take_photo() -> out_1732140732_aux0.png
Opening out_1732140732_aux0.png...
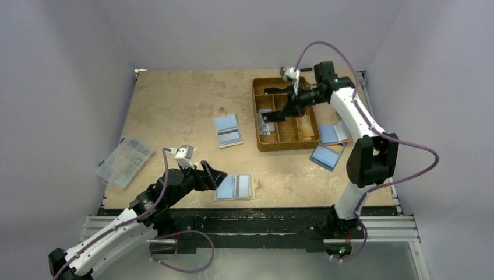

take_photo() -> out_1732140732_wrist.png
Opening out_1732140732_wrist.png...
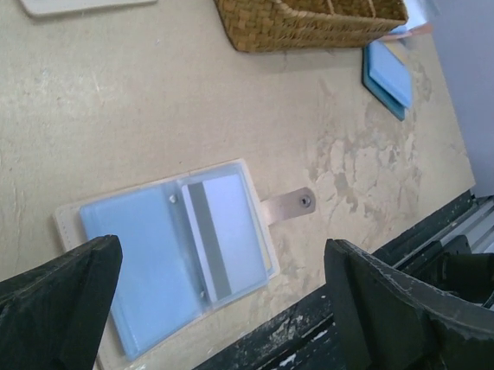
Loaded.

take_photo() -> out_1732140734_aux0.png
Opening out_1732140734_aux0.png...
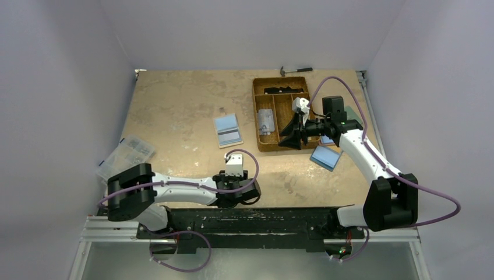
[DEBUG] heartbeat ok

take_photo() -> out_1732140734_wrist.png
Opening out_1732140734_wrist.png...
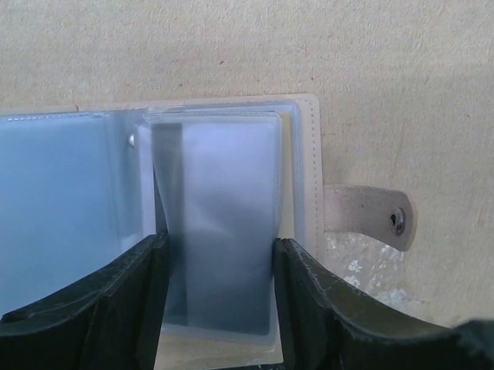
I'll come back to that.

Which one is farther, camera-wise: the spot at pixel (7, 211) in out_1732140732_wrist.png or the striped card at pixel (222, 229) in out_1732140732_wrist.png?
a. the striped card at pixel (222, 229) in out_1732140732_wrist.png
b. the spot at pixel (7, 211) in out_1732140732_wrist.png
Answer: a
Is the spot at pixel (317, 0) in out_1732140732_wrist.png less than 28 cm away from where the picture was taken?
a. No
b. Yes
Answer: a
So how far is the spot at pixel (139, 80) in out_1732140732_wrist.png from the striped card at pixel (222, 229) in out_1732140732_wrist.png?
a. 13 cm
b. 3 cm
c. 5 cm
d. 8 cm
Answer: a
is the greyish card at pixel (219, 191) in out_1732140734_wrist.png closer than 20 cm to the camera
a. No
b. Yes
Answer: b
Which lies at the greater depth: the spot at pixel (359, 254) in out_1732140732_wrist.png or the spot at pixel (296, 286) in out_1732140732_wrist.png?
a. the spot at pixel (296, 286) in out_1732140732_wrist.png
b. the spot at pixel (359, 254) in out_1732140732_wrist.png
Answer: a
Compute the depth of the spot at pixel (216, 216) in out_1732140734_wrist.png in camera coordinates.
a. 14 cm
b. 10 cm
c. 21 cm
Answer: a
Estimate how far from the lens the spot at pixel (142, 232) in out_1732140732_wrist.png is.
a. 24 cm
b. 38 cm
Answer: a
